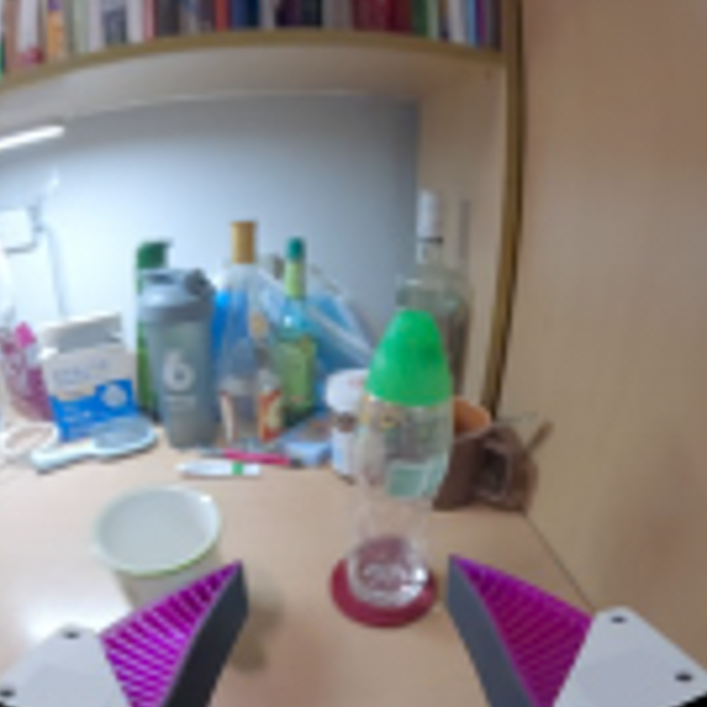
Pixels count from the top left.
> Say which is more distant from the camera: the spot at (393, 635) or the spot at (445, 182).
The spot at (445, 182)
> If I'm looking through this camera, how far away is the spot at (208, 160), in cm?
69.7 centimeters
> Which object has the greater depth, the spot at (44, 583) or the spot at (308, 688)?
The spot at (44, 583)
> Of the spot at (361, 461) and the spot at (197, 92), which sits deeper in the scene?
The spot at (197, 92)
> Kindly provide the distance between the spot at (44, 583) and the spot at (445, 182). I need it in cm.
63.7 centimeters
